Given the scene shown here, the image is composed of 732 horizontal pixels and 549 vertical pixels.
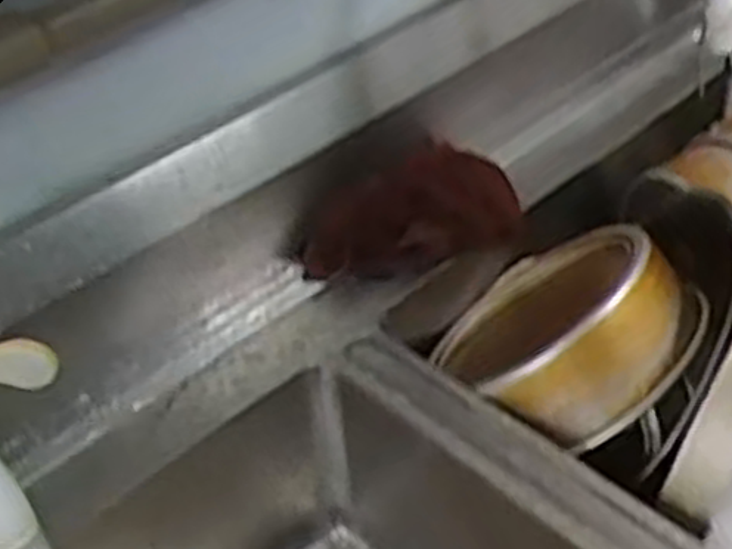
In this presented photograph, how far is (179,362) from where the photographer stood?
2.483ft

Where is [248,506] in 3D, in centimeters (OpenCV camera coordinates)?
(-8.7, 17.2, 80.0)

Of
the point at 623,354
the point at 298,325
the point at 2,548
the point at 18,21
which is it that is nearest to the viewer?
the point at 2,548

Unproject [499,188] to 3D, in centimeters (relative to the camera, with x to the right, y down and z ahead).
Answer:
(10.9, -7.1, 87.6)

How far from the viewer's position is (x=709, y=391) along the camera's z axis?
0.64 metres

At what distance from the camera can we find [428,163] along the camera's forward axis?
0.85 m

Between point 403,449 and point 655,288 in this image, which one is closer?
point 655,288

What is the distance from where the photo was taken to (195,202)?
72.8 centimetres

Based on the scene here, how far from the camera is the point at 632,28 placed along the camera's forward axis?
97.7cm

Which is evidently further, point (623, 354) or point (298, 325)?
point (298, 325)

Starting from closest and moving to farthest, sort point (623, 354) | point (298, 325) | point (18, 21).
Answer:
1. point (18, 21)
2. point (623, 354)
3. point (298, 325)

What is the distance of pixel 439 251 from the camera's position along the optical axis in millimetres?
817

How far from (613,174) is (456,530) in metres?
0.33

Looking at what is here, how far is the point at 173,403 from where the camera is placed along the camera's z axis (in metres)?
0.74

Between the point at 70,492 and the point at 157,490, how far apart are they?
5.6cm

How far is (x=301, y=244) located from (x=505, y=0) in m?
0.26

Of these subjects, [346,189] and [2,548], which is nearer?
[2,548]

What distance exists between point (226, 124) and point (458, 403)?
0.796 ft

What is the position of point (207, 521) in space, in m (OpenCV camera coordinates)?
(-0.112, 0.175, 0.767)

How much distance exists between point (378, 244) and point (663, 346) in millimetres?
233

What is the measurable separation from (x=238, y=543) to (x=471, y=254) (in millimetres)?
282

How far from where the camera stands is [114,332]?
2.430 feet

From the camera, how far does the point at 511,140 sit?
0.92 metres
